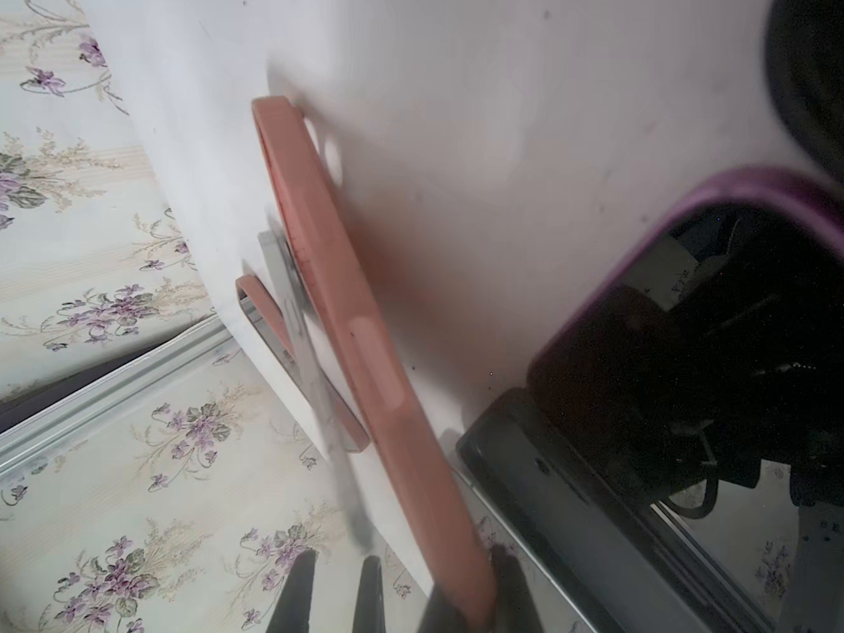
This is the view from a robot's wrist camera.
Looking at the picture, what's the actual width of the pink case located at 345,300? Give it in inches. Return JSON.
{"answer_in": 0.5}
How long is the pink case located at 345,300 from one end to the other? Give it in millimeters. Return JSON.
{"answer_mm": 135}
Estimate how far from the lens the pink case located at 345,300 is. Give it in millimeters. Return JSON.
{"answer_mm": 99}
